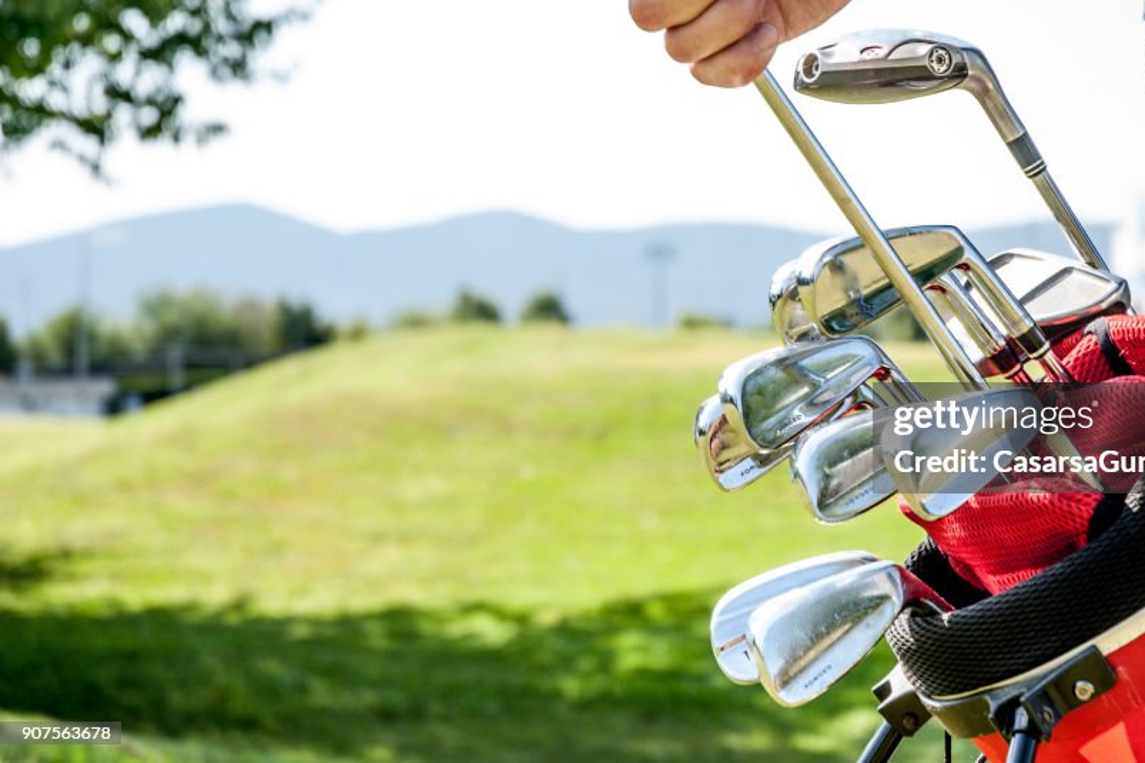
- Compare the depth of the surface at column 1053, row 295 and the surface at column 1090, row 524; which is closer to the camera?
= surface at column 1090, row 524
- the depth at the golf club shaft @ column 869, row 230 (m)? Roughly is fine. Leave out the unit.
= 1.4
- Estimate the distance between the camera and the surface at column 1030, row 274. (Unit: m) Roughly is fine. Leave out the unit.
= 1.5
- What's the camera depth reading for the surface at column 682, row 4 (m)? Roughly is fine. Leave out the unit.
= 1.4
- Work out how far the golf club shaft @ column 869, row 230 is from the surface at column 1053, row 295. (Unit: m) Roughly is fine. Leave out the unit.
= 0.2
